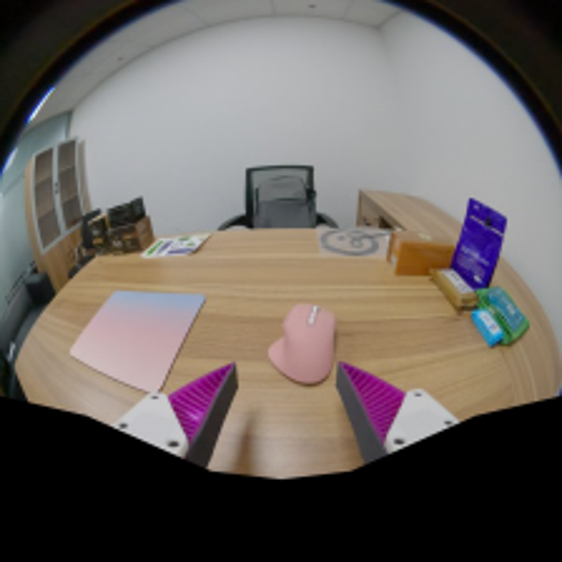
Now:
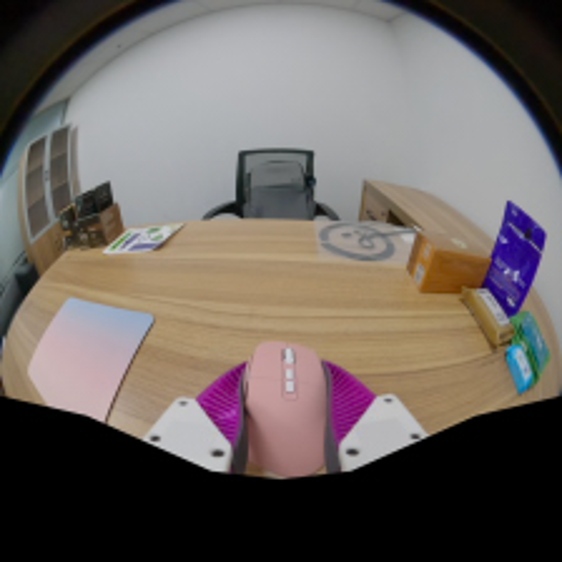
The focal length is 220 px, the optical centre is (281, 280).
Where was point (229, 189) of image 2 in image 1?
[237, 204]
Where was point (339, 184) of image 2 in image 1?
[338, 194]
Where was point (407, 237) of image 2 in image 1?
[388, 236]
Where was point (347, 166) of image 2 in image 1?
[344, 178]
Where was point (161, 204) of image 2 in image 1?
[173, 218]
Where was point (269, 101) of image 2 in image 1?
[271, 119]
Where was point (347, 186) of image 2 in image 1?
[345, 196]
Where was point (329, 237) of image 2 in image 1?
[328, 240]
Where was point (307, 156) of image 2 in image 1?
[307, 171]
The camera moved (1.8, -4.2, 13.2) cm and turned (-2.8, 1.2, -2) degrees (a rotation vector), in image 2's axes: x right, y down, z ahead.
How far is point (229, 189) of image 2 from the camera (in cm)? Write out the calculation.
Same point in image 1: (237, 204)
Lens distortion: too large to triangulate
Estimated depth ≈ 153.0 cm
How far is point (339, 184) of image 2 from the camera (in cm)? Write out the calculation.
Same point in image 1: (338, 194)
Lens distortion: too large to triangulate
Estimated depth ≈ 144.4 cm
